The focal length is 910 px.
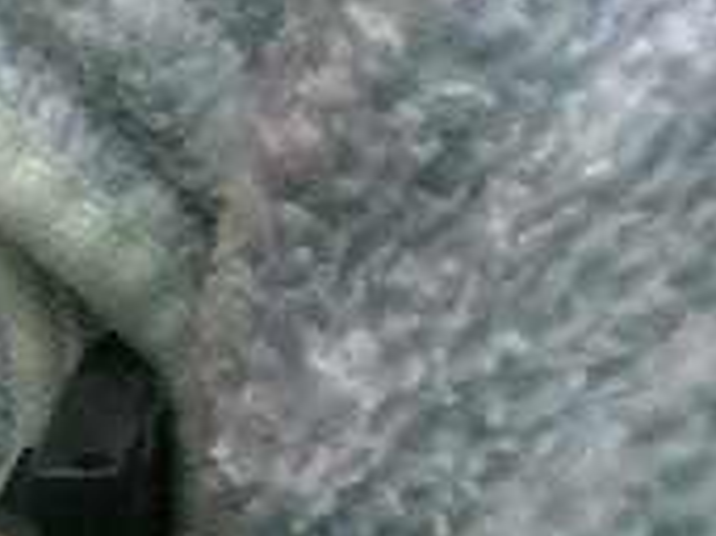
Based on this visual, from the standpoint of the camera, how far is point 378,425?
65 millimetres

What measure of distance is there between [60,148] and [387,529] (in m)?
0.050

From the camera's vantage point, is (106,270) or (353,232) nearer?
(353,232)

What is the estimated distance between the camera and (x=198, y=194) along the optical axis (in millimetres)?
90

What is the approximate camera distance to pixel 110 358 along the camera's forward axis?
9.7cm

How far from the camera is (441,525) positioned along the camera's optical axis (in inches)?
2.41

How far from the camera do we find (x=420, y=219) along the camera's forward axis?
0.215 feet

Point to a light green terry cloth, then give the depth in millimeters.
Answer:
[605, 265], 59 millimeters

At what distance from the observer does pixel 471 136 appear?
63 mm

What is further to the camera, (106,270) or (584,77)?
(106,270)

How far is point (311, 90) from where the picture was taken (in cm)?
6.9

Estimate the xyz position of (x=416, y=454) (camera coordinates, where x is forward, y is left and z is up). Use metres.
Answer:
(0.063, -0.004, -0.013)

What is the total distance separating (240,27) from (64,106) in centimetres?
1.9

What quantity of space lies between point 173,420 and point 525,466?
4.6 cm

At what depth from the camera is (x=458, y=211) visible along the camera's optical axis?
64 millimetres

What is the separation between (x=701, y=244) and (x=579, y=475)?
1.5cm

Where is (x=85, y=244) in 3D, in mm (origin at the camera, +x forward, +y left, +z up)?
(88, 27, 2)
